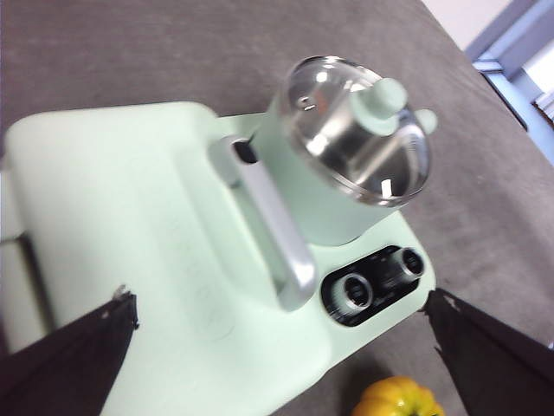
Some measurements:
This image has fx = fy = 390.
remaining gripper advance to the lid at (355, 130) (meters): 0.221
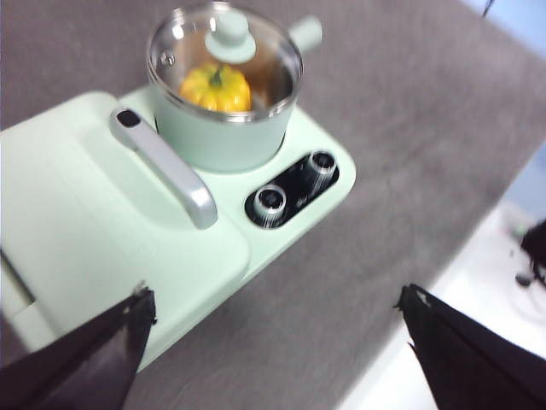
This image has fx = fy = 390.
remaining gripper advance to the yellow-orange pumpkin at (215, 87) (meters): 0.327
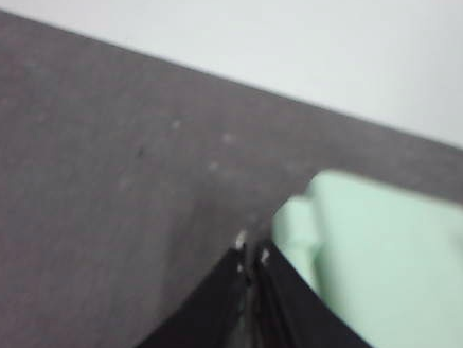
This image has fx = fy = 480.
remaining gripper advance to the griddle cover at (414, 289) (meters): 0.138
